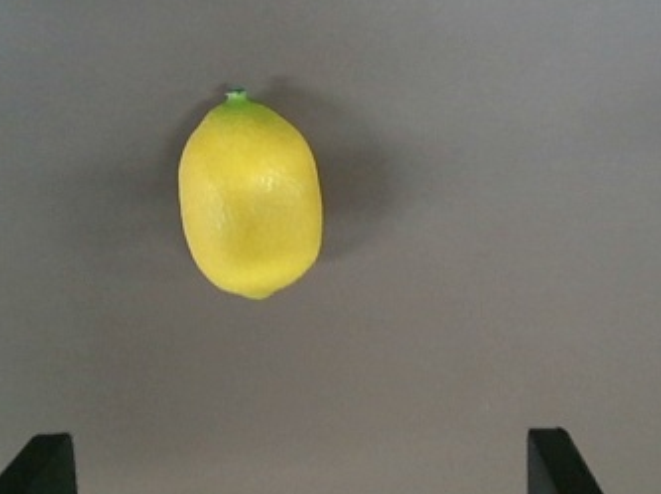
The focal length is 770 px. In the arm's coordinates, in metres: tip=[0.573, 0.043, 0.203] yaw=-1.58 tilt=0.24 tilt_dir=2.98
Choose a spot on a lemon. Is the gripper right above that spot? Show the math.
Lemon: at (251, 197)
Spot straight below the gripper: (341, 133)
Gap right in the picture ≈ -0.035 m
Gap up in the picture ≈ -0.008 m
Picture right, in the arm's axes = (cos(yaw), sin(yaw)) = (cos(-1.58), sin(-1.58)) = (-0.009, -1.000)
Picture up, in the arm's axes = (-sin(yaw), cos(yaw)) = (1.000, -0.009)
Move = gap right * picture right + gap up * picture up = -0.035 * (-0.009, -1.000) + (-0.008) * (1.000, -0.009) = (-0.008, 0.035) m
New position = tip + move = (0.573, 0.043) + (-0.008, 0.035) = (0.565, 0.078) m
Length of the move = sqrt((-0.008)^2 + 0.035^2) = 0.036 m
Lined up (within 0.02 m)? 0.036 >= 0.02, so no
